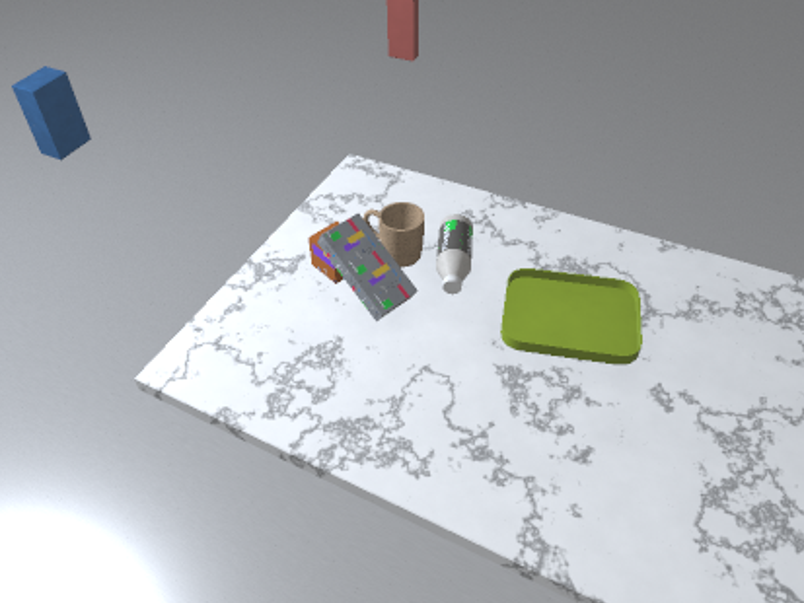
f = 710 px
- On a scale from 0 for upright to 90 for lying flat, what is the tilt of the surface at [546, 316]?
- 90 deg
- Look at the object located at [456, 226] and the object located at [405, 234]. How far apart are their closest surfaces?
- 2.5cm
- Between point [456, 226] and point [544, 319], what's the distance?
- 21.3cm
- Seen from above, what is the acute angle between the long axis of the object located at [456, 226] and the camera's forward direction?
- 6 deg
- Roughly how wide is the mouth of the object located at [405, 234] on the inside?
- 6.7cm
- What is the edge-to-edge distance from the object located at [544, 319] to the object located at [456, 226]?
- 6.0cm
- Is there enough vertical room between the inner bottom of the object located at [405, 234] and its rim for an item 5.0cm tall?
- Yes
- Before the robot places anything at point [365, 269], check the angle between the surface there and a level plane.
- 30 deg
